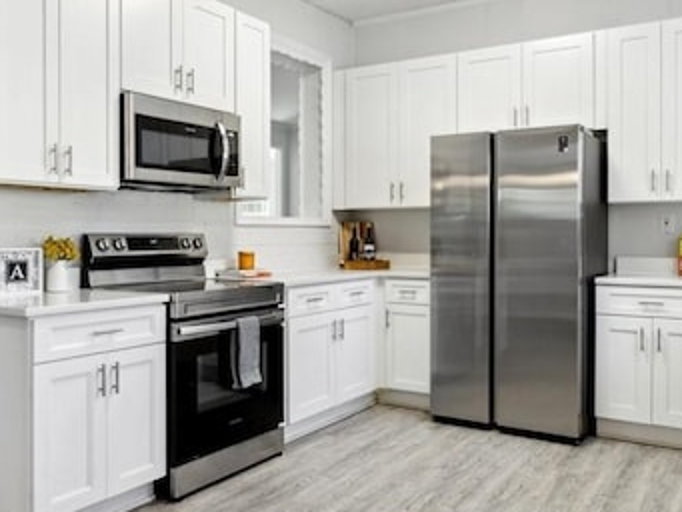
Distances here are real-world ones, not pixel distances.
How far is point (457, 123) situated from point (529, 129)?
2.53ft

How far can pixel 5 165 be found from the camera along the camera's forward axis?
8.85 feet

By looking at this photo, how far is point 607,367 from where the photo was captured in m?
3.75

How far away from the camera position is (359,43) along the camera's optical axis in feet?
17.7

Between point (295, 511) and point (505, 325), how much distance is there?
1681 mm

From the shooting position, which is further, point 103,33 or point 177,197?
point 177,197

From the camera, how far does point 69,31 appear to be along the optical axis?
291cm

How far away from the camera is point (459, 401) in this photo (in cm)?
408

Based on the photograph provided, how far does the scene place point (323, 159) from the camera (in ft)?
16.3

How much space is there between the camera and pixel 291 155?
5421 millimetres

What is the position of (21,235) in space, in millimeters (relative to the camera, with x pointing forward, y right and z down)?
(3082, -1427, -98)

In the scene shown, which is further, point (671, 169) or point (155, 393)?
point (671, 169)

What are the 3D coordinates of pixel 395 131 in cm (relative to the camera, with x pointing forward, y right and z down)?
(478, 40, -90)

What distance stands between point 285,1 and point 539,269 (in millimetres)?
2588

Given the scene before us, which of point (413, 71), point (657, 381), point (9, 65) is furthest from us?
point (413, 71)

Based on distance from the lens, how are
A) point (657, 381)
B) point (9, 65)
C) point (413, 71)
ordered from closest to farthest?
point (9, 65) < point (657, 381) < point (413, 71)

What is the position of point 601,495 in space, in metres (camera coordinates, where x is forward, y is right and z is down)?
(2.97, 1.17, 1.07)

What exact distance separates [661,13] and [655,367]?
2.23 metres

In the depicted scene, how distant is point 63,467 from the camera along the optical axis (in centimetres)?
259

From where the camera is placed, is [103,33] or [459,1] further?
[459,1]

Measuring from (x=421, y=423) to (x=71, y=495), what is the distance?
2185mm

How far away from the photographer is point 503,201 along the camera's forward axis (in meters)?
3.89

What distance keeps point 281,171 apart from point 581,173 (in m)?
2.68
